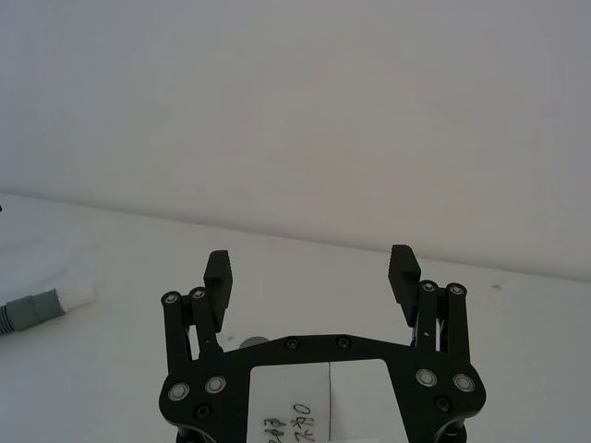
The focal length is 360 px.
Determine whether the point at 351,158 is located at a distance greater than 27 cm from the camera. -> yes
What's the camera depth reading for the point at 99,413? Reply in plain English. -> 30.3 cm, roughly.
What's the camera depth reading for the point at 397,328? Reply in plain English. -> Roughly 40.0 cm from the viewpoint.
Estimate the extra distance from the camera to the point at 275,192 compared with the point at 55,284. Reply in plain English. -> That's about 10.1 cm.
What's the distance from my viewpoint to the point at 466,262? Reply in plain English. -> About 52.1 cm.
